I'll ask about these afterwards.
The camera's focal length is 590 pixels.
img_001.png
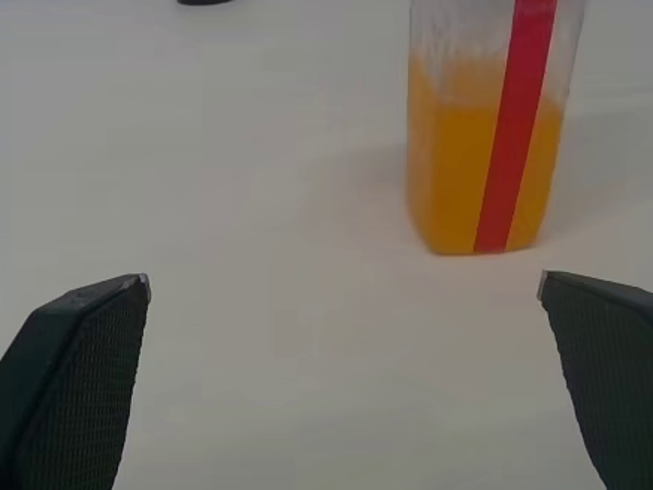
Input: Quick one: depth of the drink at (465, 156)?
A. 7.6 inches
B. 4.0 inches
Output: A. 7.6 inches
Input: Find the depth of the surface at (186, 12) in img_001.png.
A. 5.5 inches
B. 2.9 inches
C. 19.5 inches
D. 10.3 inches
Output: C. 19.5 inches
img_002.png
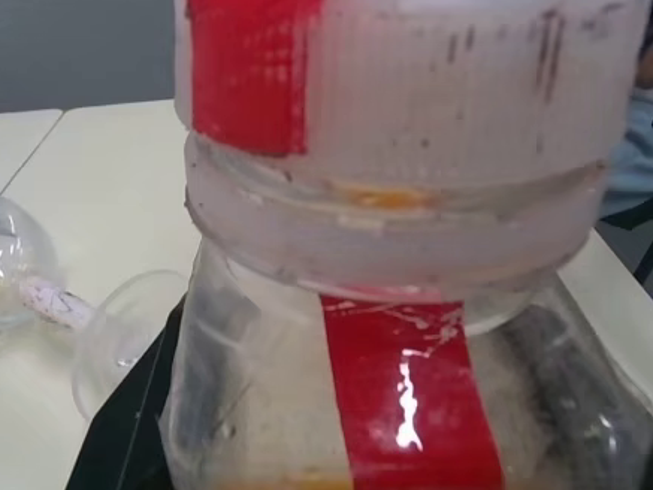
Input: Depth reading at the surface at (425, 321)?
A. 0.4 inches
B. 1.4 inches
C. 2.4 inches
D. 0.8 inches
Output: C. 2.4 inches
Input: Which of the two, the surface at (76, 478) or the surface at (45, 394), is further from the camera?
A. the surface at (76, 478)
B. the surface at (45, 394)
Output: B. the surface at (45, 394)
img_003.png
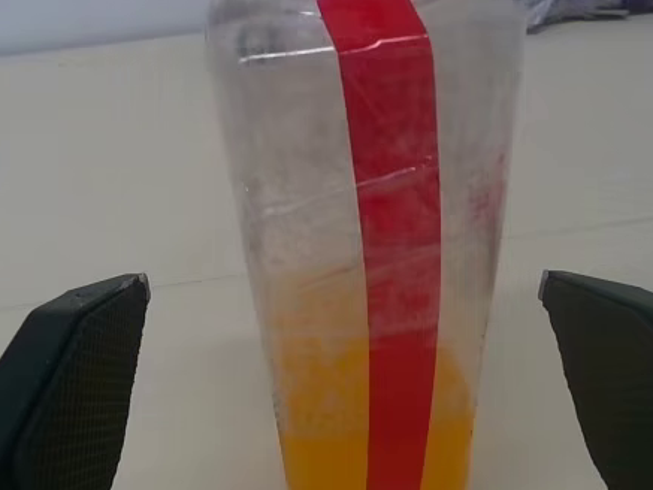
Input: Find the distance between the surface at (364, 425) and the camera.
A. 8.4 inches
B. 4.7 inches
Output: B. 4.7 inches
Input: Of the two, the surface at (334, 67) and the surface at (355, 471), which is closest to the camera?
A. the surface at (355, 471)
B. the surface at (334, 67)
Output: B. the surface at (334, 67)
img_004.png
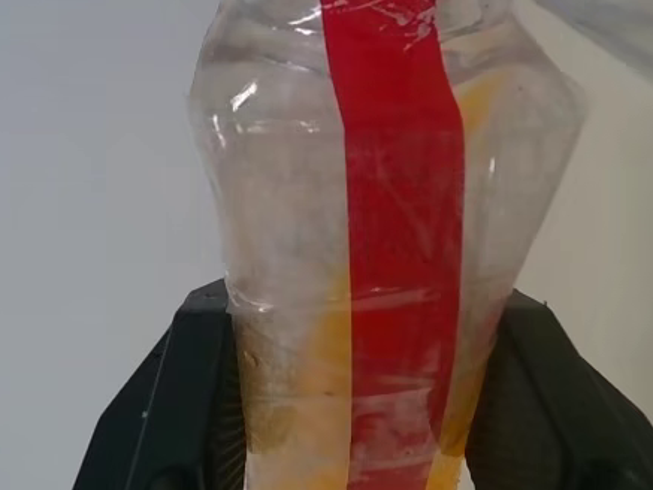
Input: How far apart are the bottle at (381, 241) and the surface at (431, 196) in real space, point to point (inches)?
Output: 0.3 inches
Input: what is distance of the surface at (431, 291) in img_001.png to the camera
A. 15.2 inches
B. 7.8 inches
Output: B. 7.8 inches
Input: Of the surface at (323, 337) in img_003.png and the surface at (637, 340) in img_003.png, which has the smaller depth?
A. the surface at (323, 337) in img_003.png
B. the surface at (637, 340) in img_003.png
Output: B. the surface at (637, 340) in img_003.png
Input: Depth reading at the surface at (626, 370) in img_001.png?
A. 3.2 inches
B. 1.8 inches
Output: A. 3.2 inches
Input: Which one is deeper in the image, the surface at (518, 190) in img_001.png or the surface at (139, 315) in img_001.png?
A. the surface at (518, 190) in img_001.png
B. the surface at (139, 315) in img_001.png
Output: A. the surface at (518, 190) in img_001.png
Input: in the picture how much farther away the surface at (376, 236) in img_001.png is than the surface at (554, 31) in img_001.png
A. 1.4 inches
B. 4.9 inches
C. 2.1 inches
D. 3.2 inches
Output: C. 2.1 inches
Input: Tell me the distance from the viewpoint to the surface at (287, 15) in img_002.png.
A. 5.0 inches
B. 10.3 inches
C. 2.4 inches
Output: C. 2.4 inches
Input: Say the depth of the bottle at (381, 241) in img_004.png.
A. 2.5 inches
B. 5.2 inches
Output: A. 2.5 inches
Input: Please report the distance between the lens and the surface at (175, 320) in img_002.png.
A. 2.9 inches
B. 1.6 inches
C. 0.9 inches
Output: A. 2.9 inches
